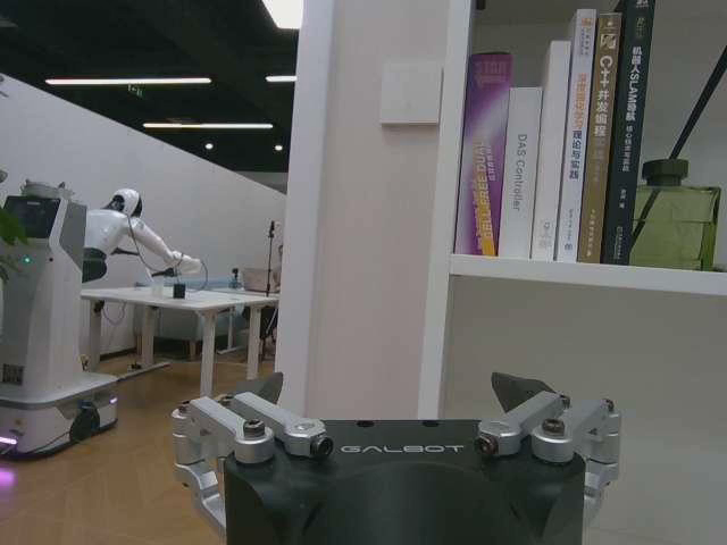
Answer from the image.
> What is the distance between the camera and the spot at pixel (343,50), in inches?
25.8 in.
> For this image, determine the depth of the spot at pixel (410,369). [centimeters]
63.9 cm.
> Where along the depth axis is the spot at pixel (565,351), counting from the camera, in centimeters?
58.4 cm.
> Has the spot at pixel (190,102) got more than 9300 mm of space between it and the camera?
No.
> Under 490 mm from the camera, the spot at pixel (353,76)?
No.
